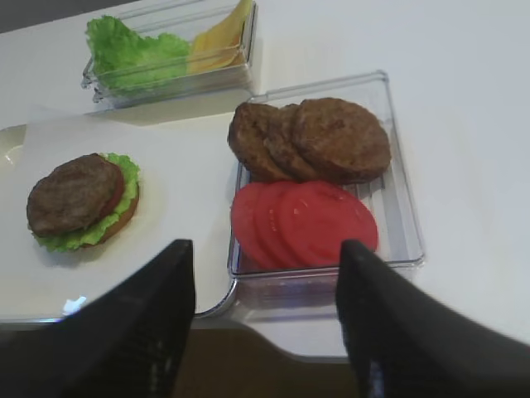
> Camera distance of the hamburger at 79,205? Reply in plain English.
The camera depth at the hamburger at 79,205 is 37cm.
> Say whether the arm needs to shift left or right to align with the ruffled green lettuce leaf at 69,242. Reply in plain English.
To grasp the ruffled green lettuce leaf at 69,242, the jaws have to slide left.
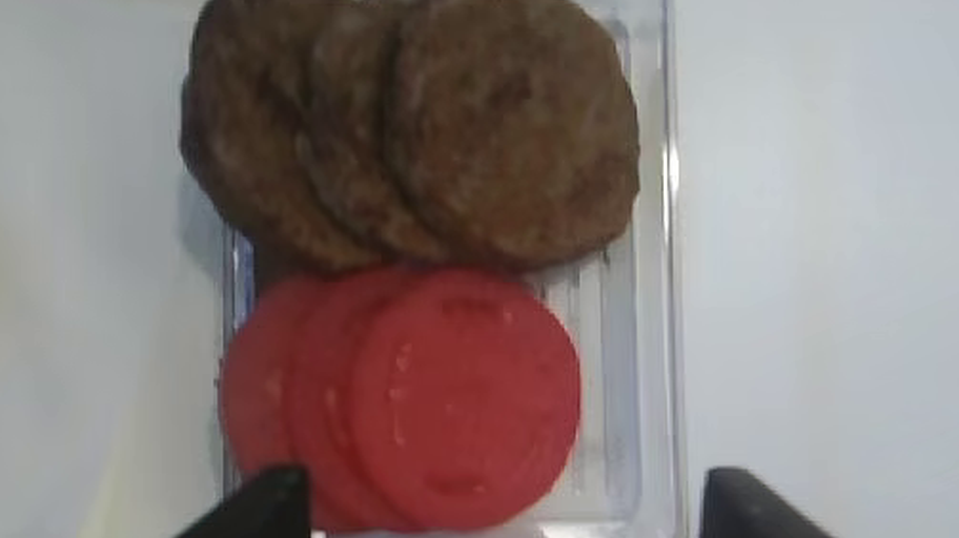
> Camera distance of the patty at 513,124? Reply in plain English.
The camera depth at the patty at 513,124 is 28cm.
